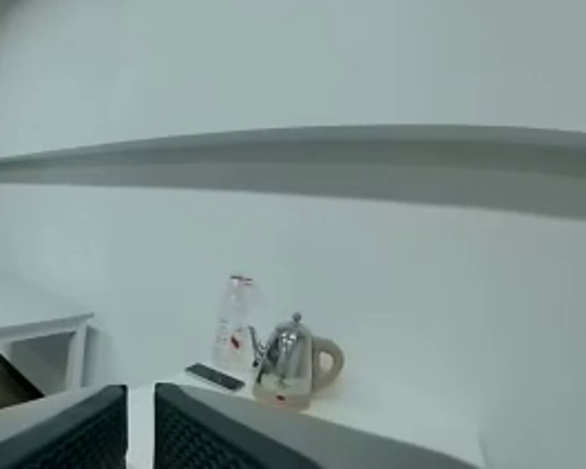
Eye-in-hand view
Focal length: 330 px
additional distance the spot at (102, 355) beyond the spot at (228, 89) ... 0.33 metres.
